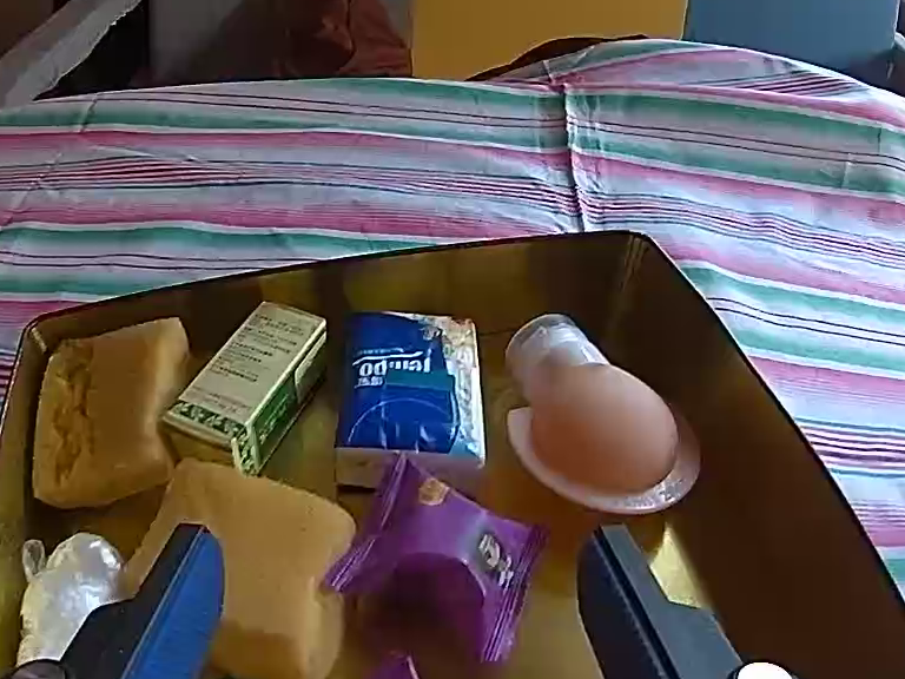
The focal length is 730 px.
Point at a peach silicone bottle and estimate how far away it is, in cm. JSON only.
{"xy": [596, 435], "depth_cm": 24.7}
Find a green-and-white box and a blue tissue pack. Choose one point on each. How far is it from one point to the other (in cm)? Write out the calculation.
Green-and-white box: pixel (245, 388), depth ≈ 25.8 cm
Blue tissue pack: pixel (410, 400), depth ≈ 26.1 cm
Gap across the image ≈ 6.0 cm
Depth gap = 26.1 - 25.8 = 0.3 cm
Distance = √(gap across the image² + depth gap²) = √(6.0² + 0.3²) = 6.0 cm
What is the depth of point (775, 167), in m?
0.463
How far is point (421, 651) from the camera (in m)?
0.227
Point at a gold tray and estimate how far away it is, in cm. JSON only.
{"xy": [803, 465], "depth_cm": 22.3}
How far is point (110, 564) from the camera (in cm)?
21.0
